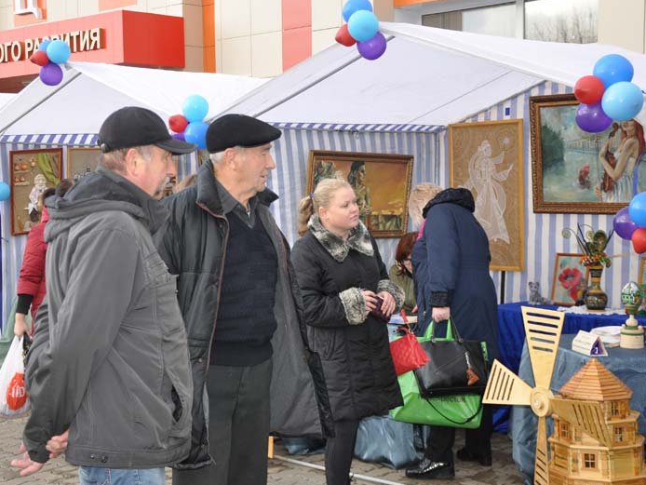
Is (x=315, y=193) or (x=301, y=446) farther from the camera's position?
(x=301, y=446)

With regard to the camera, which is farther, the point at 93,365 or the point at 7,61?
the point at 7,61

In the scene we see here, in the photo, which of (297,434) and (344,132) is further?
(344,132)

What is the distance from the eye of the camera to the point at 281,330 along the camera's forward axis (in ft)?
12.1

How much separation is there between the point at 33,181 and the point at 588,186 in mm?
4927

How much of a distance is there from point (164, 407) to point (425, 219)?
347 cm

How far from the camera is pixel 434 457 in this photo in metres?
5.64

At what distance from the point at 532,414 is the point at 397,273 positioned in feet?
6.80

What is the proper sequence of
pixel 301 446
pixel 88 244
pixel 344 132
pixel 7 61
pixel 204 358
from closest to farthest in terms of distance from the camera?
pixel 88 244 < pixel 204 358 < pixel 301 446 < pixel 344 132 < pixel 7 61

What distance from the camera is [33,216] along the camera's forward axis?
860 cm

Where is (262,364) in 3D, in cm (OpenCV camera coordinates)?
(-23, 45, 347)

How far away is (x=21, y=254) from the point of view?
8.51 m

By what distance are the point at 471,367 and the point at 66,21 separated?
40.5 feet

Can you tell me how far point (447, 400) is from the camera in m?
5.48

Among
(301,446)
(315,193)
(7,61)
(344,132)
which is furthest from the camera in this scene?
(7,61)

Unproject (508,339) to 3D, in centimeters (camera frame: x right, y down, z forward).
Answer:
(136, 71, 682)

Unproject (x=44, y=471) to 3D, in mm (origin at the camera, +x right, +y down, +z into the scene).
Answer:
(-1793, 1473, 5977)

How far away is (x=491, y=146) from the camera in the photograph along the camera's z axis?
7755 mm

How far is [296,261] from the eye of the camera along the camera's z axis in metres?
4.64

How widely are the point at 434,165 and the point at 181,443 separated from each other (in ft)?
19.5

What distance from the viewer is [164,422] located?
8.61 feet

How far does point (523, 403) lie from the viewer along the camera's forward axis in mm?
4648

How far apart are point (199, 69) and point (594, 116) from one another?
11786 millimetres
